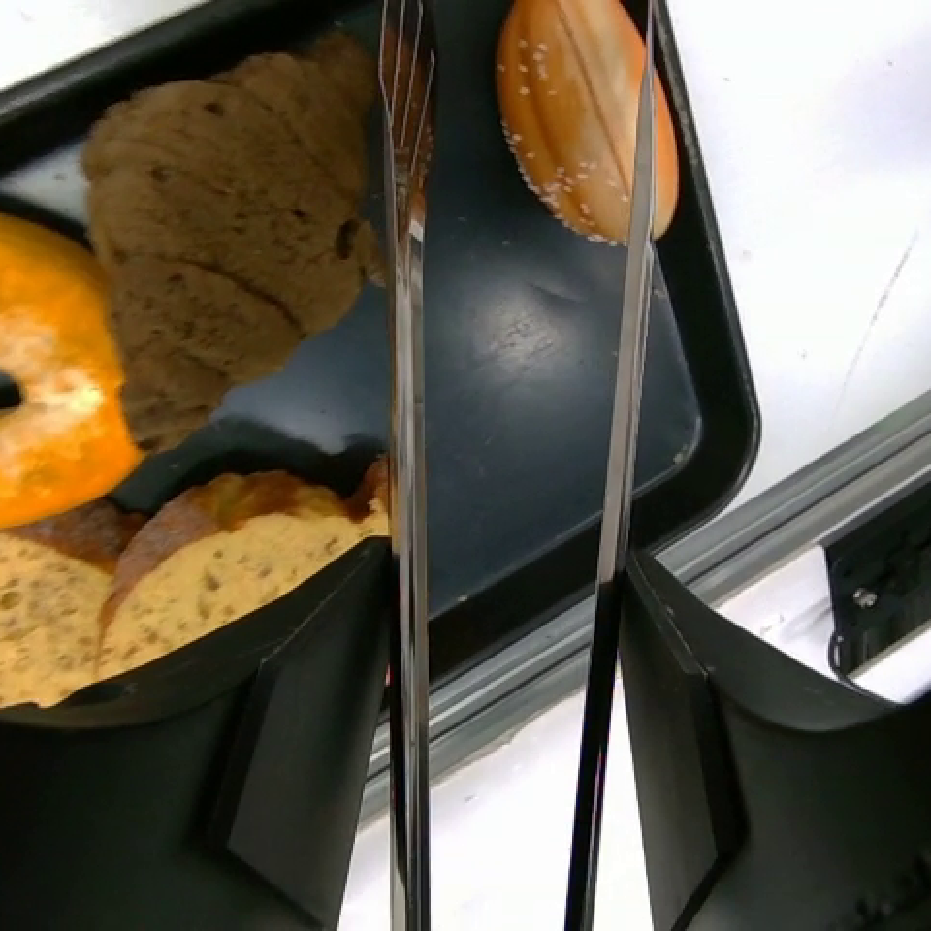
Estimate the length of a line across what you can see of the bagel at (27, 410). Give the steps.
True span ≈ 8.0 cm
Opposite edges: (27, 222), (27, 522)
Apparent span = 522 - 222 = 300 px
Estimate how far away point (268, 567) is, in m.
0.242
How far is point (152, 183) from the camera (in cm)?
17.1
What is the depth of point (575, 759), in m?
0.395
